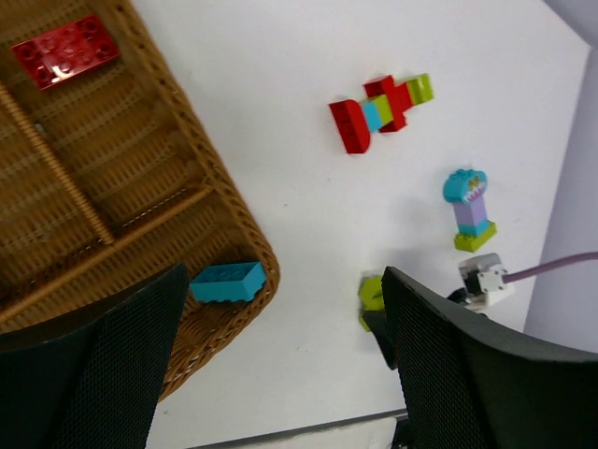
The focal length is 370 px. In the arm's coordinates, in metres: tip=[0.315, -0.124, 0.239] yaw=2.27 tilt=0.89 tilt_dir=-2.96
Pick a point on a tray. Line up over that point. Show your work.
Tray: at (238, 210)
Spot straight below the gripper: (168, 217)
Offset right in the picture: about 0.049 m
Offset up in the picture: about 0.008 m
Picture right, in the arm's axes = (cos(yaw), sin(yaw)) = (cos(2.27), sin(2.27)) = (-0.644, 0.765)
Picture up, in the arm's axes = (-sin(yaw), cos(yaw)) = (-0.765, -0.644)
Move = offset right * picture right + offset up * picture up = 0.049 * (-0.644, 0.765) + 0.008 * (-0.765, -0.644) = (-0.038, 0.032) m
Goal = tip + move = (0.315, -0.124) + (-0.038, 0.032) = (0.277, -0.092) m
Distance to move = sqrt((-0.038)^2 + 0.032^2) = 0.050 m
Lined up already (within 0.02 m)? 0.050 >= 0.02, so no
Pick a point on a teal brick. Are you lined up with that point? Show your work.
Teal brick: at (226, 282)
Spot straight below the gripper: (168, 217)
Offset right in the picture: about 0.037 m
Offset up in the picture: about -0.053 m
Picture right, in the arm's axes = (cos(yaw), sin(yaw)) = (cos(2.27), sin(2.27)) = (-0.644, 0.765)
Picture up, in the arm's axes = (-sin(yaw), cos(yaw)) = (-0.765, -0.644)
Move = offset right * picture right + offset up * picture up = 0.037 * (-0.644, 0.765) + (-0.053) * (-0.765, -0.644) = (0.017, 0.062) m
Goal = tip + move = (0.315, -0.124) + (0.017, 0.062) = (0.332, -0.062) m
Distance to move = sqrt(0.017^2 + 0.062^2) = 0.064 m
Lined up (within 0.02 m)? 0.064 >= 0.02, so no
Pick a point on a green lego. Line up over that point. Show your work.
Green lego: at (373, 293)
Spot straight below the gripper: (168, 217)
Offset right in the picture: about 0.252 m
Offset up in the picture: about -0.111 m
Picture right, in the arm's axes = (cos(yaw), sin(yaw)) = (cos(2.27), sin(2.27)) = (-0.644, 0.765)
Picture up, in the arm's axes = (-sin(yaw), cos(yaw)) = (-0.765, -0.644)
Move = offset right * picture right + offset up * picture up = 0.252 * (-0.644, 0.765) + (-0.111) * (-0.765, -0.644) = (-0.077, 0.264) m
Goal = tip + move = (0.315, -0.124) + (-0.077, 0.264) = (0.238, 0.140) m
Distance to move = sqrt((-0.077)^2 + 0.264^2) = 0.275 m
Lined up already (within 0.02 m)? 0.275 >= 0.02, so no
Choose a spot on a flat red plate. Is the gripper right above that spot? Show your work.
Flat red plate: at (65, 51)
Spot straight below the gripper: (168, 217)
Offset right in the picture: about -0.074 m
Offset up in the picture: about 0.128 m
Picture right, in the arm's axes = (cos(yaw), sin(yaw)) = (cos(2.27), sin(2.27)) = (-0.644, 0.765)
Picture up, in the arm's axes = (-sin(yaw), cos(yaw)) = (-0.765, -0.644)
Move = offset right * picture right + offset up * picture up = -0.074 * (-0.644, 0.765) + 0.128 * (-0.765, -0.644) = (-0.050, -0.139) m
Goal = tip + move = (0.315, -0.124) + (-0.050, -0.139) = (0.265, -0.263) m
Distance to move = sqrt((-0.050)^2 + (-0.139)^2) = 0.148 m
Lined up (within 0.02 m)? 0.148 >= 0.02, so no
